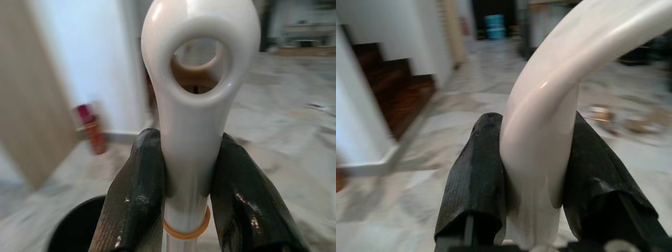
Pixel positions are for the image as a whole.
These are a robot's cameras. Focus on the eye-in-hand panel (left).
Looking at this photo, is point column 196, row 195 or the cream broom handle at column 194, row 104 farther from where the picture was taken?
Point column 196, row 195

How much deeper does point column 16, row 27 sit in the image than point column 152, row 161 in cm?
Approx. 79.5cm

Looking at this photo, what's the depth of point column 134, row 62 in cm?
Approx. 103.6cm

How far into the scene is point column 227, row 137, counting from the camera in cm?
Approx. 8.5cm

Using depth, how far is the cream broom handle at column 194, row 104 from point column 38, row 45 in cm?
Approx. 114.9cm

Tell me how far into the scene point column 166, row 124 sits, measured from the camera. Answer in cm.
Approx. 6.7cm

How far from the camera would you say point column 38, row 45 is in cm?
Approx. 96.4cm

